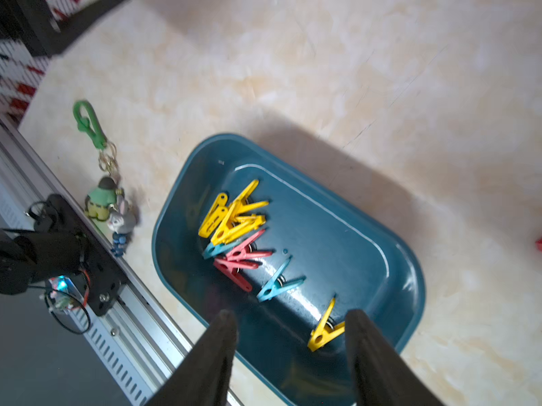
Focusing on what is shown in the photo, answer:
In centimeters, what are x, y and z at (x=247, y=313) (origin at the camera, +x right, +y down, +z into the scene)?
(-2.5, 11.6, 26.1)

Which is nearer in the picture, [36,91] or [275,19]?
[275,19]

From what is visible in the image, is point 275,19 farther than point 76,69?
No

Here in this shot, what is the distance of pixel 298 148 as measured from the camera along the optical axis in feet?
0.884

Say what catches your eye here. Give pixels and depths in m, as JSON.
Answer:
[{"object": "lone yellow clothespin", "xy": [324, 330], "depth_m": 0.239}, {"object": "clothespins", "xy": [240, 228], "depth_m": 0.269}]

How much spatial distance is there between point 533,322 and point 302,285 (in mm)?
211

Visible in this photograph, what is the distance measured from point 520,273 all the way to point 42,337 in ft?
2.152

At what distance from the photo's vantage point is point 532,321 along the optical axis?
0.621ft

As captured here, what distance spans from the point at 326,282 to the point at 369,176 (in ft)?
0.391

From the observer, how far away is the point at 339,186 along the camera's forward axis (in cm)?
25.2

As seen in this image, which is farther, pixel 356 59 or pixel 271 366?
pixel 356 59

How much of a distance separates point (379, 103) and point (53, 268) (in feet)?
1.490

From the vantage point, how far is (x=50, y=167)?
41.9 cm

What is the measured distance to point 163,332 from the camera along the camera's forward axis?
325mm

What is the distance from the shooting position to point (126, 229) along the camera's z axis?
13.10 inches

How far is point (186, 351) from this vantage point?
31.2cm

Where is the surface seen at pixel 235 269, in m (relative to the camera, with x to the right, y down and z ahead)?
(-0.042, 0.076, 0.284)

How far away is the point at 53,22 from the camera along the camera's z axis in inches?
7.38
